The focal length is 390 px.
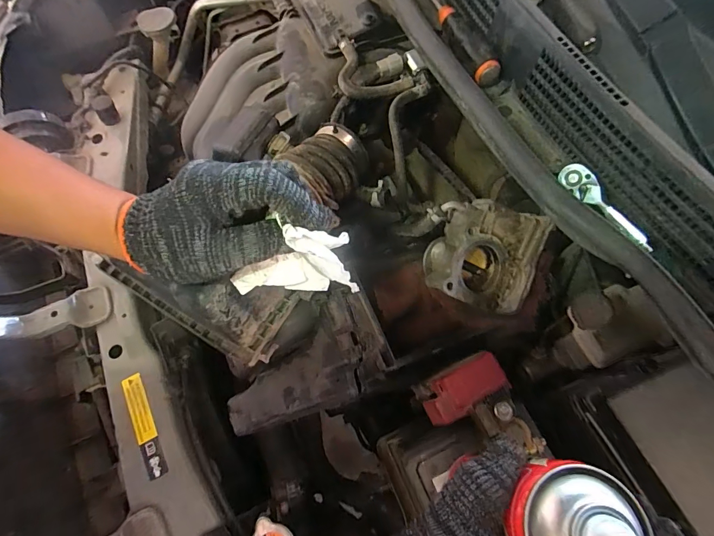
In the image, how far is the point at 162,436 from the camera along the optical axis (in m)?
0.40

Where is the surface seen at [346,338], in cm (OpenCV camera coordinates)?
(-1.0, 6.8, 37.7)

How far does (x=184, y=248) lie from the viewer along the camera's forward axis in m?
0.26

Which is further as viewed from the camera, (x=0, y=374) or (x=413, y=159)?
(x=413, y=159)

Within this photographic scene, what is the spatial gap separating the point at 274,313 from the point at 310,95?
0.27 meters

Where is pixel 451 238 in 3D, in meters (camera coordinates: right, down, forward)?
(0.101, -0.031, 0.415)

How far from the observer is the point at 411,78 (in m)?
0.46

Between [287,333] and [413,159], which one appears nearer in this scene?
[287,333]

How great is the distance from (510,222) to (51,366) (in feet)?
1.94

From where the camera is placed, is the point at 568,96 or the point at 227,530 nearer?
the point at 568,96

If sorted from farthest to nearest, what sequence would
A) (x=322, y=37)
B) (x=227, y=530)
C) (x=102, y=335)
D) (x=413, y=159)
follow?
1. (x=413, y=159)
2. (x=322, y=37)
3. (x=102, y=335)
4. (x=227, y=530)

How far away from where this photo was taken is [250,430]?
41.3 centimetres

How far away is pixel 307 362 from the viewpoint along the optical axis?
1.258 ft

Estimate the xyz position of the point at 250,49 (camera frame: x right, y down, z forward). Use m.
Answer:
(-0.152, -0.312, 0.554)

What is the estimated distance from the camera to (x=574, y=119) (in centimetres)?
32.8

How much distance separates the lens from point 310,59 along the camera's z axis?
0.51m

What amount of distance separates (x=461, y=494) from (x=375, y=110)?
462mm

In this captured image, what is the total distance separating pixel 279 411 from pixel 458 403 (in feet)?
0.59

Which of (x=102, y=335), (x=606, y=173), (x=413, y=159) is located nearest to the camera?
(x=606, y=173)

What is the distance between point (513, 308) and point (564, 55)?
0.24 metres

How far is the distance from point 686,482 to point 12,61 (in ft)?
3.38

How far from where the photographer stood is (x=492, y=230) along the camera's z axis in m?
0.41

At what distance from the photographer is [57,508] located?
431 mm
